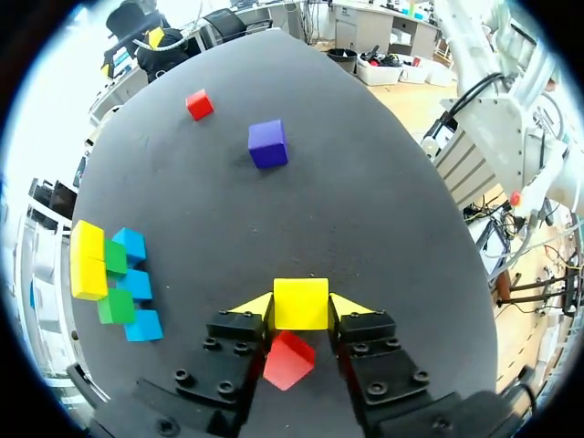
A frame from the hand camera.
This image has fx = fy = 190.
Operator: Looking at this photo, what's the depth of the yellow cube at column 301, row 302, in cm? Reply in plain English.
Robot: 11.2 cm.
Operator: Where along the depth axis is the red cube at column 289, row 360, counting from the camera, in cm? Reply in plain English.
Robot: The depth is 9.8 cm.
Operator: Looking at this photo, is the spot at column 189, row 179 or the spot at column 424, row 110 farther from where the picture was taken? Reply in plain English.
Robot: That would be the spot at column 424, row 110.
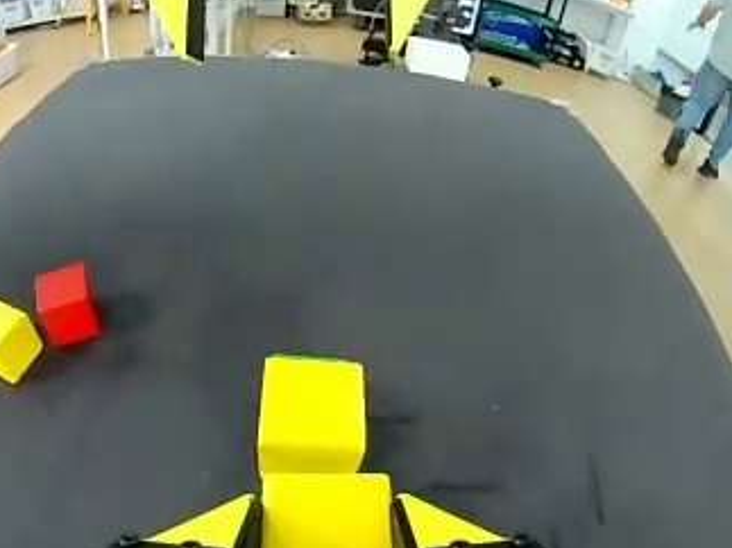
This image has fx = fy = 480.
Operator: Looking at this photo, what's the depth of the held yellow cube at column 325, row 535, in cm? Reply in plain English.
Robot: 9.3 cm.
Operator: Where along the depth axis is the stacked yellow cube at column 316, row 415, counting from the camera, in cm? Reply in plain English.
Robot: The depth is 13.1 cm.
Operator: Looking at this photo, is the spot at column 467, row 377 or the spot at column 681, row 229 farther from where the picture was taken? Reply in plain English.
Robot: That would be the spot at column 681, row 229.
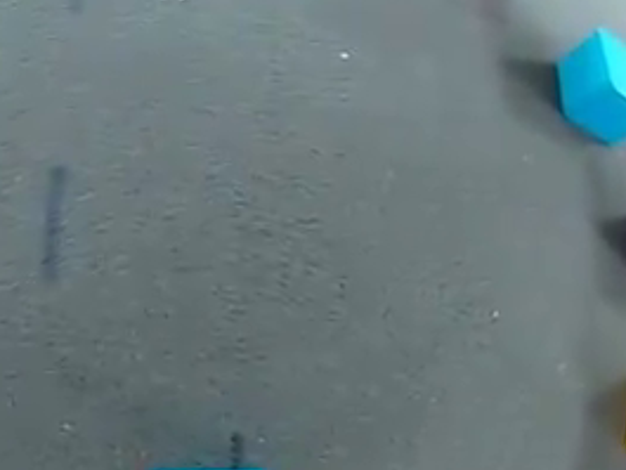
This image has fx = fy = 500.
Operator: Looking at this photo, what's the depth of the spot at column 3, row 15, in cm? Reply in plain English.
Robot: 13.2 cm.
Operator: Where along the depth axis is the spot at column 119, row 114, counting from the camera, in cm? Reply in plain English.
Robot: The depth is 13.2 cm.
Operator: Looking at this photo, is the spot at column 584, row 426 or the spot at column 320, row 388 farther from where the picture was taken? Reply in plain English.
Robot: That would be the spot at column 584, row 426.
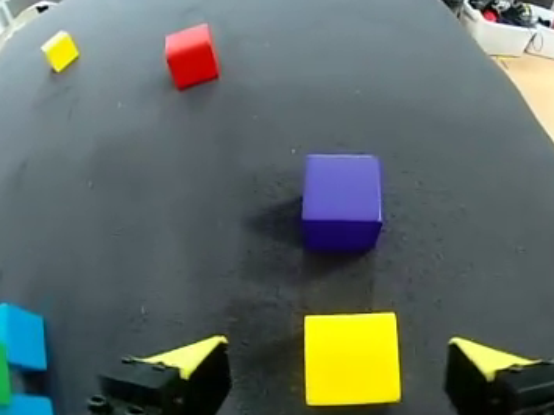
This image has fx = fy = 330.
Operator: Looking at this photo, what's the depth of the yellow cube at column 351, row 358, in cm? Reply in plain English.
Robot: 9.4 cm.
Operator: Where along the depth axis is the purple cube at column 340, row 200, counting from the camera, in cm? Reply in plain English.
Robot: The depth is 12.1 cm.
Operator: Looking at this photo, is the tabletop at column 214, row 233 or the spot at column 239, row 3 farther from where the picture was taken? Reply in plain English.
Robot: That would be the spot at column 239, row 3.
